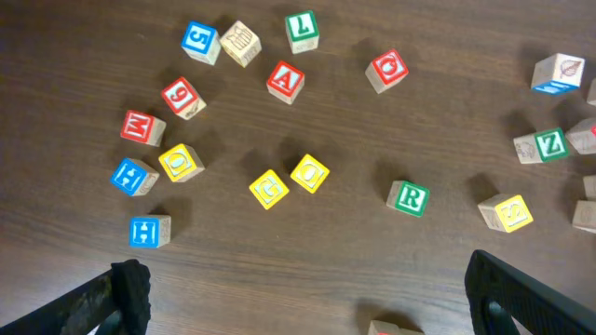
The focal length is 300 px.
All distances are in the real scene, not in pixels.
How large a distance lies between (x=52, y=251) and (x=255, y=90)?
0.295m

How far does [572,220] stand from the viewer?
1.118 ft

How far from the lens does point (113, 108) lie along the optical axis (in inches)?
13.74

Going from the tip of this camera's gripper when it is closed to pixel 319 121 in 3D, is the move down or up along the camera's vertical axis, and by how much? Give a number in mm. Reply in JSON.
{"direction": "up", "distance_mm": 87}

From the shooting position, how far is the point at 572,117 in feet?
1.142

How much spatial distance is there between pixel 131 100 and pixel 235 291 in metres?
0.250

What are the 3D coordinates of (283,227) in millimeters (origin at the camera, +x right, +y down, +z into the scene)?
(-16, 67, 340)

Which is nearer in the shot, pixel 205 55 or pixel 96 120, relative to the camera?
pixel 205 55

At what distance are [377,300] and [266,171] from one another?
190 millimetres

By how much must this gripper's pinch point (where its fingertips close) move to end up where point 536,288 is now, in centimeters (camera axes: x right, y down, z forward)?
(5.5, -0.6, -2.7)

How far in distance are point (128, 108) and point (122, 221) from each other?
0.129m

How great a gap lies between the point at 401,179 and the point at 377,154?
1.53 inches

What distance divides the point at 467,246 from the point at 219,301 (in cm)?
28.6

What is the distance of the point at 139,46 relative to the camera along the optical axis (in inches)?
13.97

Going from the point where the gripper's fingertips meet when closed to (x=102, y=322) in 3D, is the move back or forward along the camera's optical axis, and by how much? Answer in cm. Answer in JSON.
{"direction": "back", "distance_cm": 2.2}

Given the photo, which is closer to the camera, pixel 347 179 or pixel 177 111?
pixel 177 111

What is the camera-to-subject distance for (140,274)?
3.44 inches

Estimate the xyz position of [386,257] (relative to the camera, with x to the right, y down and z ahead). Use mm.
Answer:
(98, 100, 339)

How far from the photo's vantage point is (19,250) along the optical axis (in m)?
0.340

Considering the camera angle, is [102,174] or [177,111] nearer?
[177,111]

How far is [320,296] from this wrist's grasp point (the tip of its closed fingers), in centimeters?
26.6

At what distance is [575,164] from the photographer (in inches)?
13.58

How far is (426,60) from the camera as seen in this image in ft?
1.155

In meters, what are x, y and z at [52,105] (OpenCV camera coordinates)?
(-0.289, -0.073, 0.351)

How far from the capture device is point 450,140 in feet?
1.139
